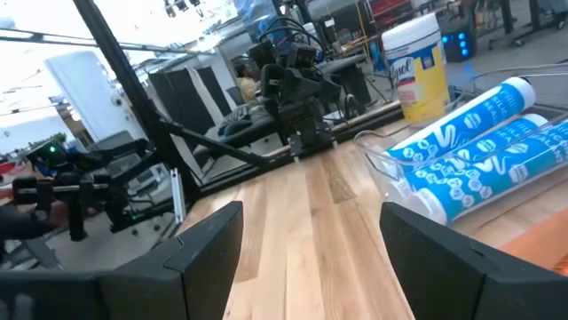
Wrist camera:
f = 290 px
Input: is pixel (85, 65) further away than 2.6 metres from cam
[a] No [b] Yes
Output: b
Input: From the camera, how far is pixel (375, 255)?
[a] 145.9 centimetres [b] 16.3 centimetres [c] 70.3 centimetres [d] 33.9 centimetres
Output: d
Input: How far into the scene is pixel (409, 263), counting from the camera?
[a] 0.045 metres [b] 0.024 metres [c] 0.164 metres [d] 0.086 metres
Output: d
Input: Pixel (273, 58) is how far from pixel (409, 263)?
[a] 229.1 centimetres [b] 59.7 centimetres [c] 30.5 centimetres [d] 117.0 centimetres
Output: b
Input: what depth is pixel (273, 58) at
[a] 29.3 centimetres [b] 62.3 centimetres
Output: b
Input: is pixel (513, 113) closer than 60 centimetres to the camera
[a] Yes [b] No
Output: a
